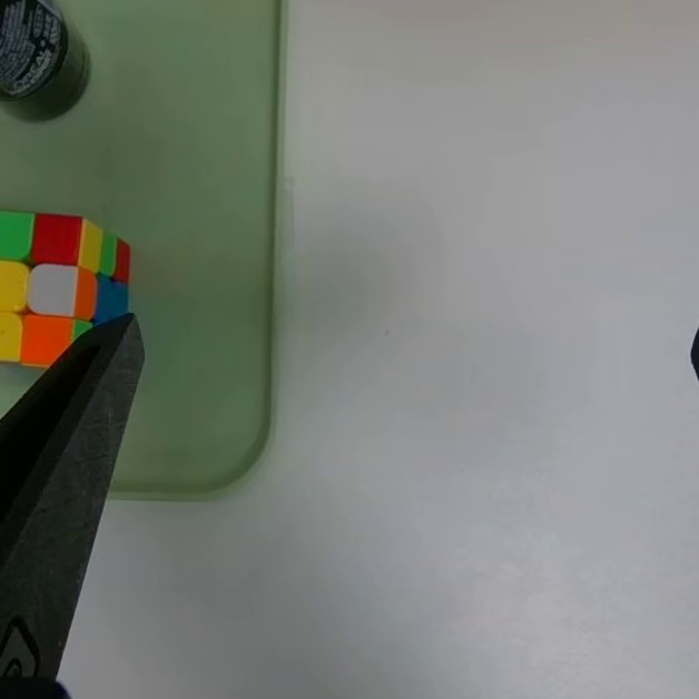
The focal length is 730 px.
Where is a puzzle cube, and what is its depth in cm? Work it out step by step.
Location: (28, 286)
Opposite edges: (21, 364), (36, 213)
Span in the image = sqrt((36 - 21)^2 + (364 - 213)^2) = 152 px
Physical span: about 5.5 cm
Depth = focal length * physical span / span in the image = 730 * 5.5 / 152 = 26.4 cm
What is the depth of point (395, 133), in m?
0.32
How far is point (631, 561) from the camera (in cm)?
30.8
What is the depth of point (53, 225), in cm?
26.3
